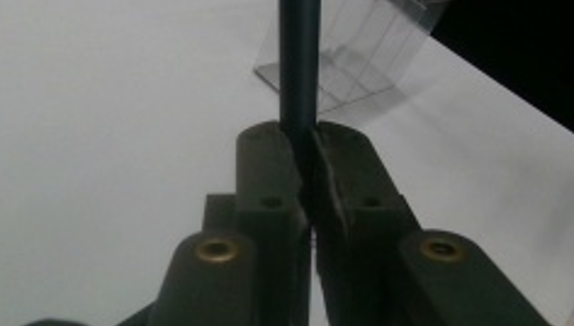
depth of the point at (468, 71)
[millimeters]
Approximately 532 mm.
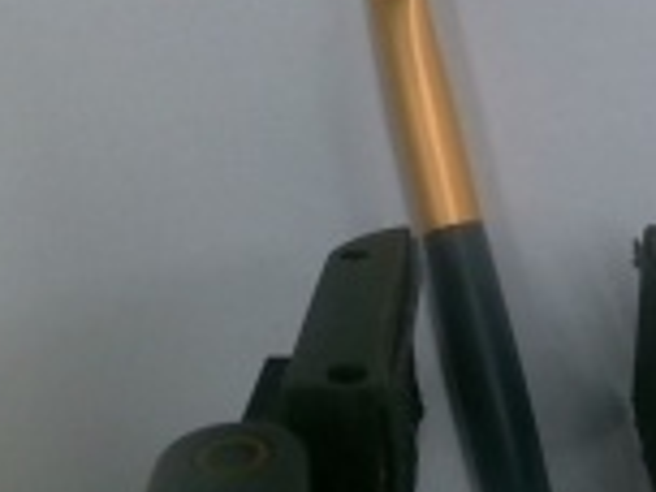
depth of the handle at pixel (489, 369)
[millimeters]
Approximately 110 mm.
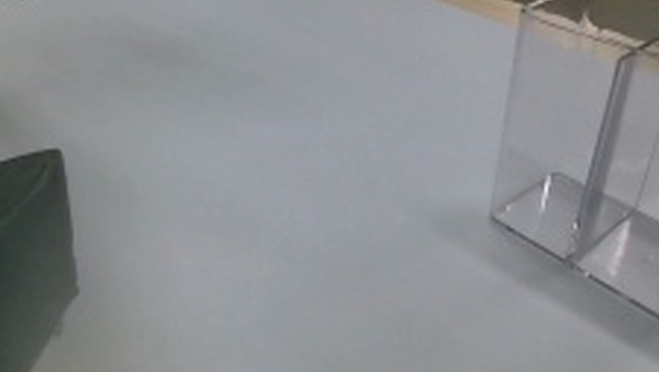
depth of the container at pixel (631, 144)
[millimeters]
Approximately 225 mm.
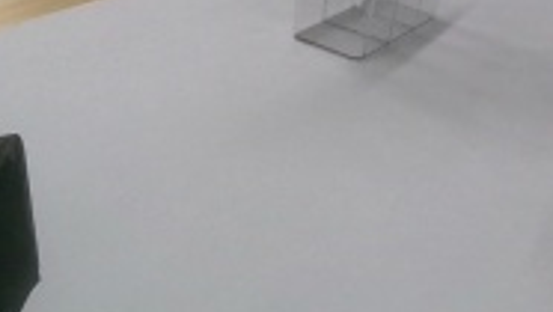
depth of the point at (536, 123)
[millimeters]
Approximately 391 mm.
